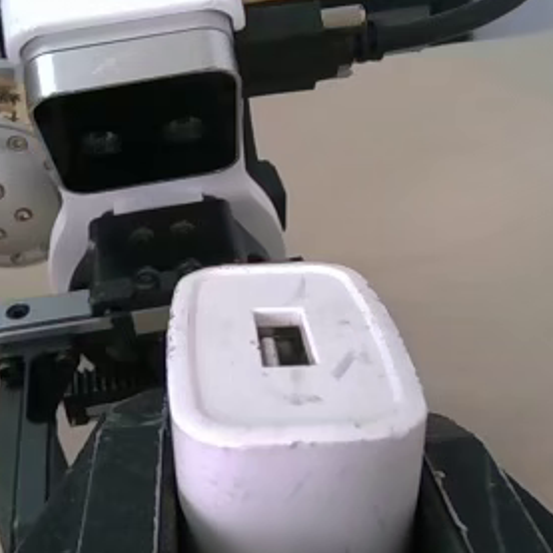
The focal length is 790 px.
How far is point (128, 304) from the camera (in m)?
0.16
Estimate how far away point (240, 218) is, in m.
0.19
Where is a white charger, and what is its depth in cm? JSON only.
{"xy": [294, 390], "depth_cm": 7.1}
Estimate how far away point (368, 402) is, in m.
0.07
